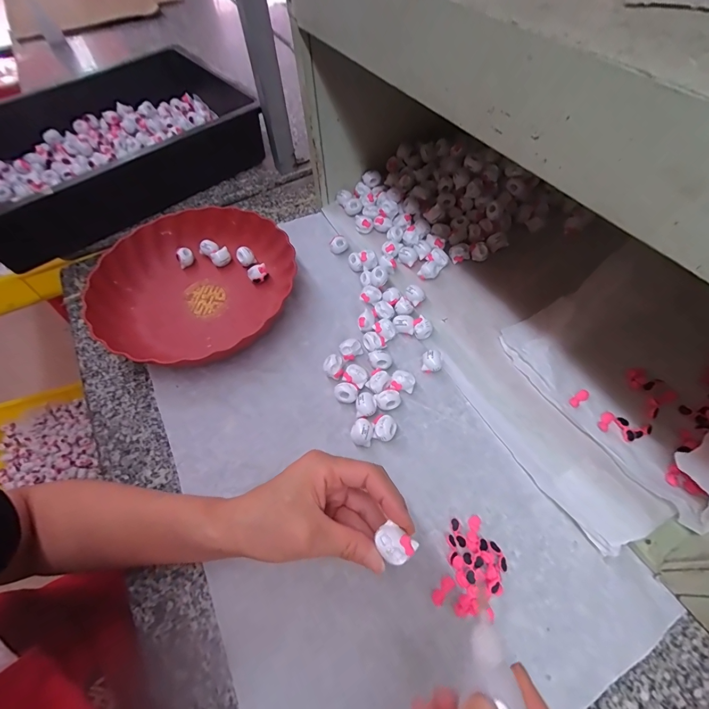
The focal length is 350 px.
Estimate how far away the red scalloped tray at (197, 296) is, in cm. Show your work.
Opposite edges: (84, 286), (292, 286)
Real size ≈ 26.5 cm
Size in the image = 292 − 84 = 208 px
Depth = focal length × real size ÷ size in the image = 350 × 26.5 ÷ 208 = 44.6 cm
